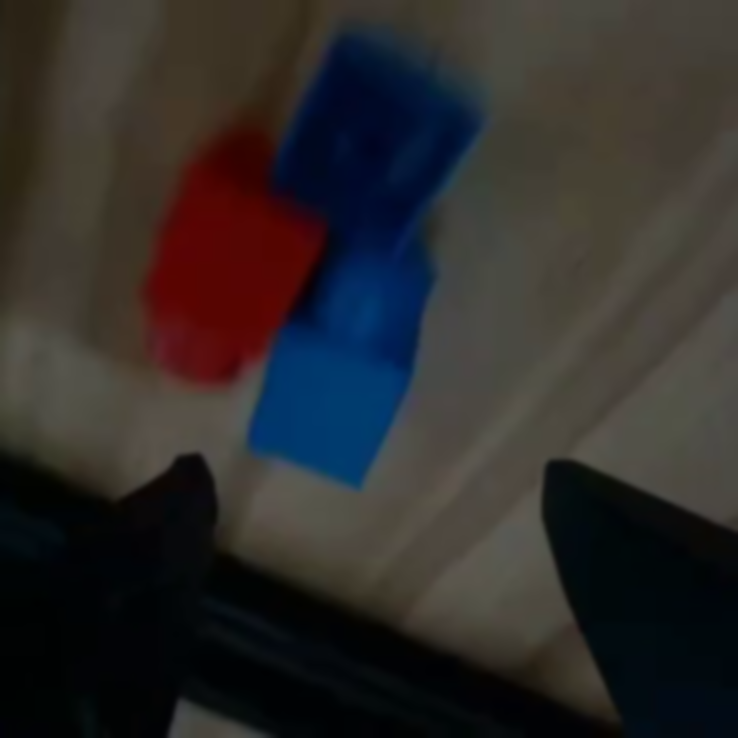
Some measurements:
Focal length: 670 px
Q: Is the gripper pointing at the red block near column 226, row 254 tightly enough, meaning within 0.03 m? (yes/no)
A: No.
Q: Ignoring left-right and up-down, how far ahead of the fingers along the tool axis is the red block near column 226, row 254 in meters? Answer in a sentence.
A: Looking down the gripper's axis, the fingertips are behind the red block near column 226, row 254 by 0.038 m.
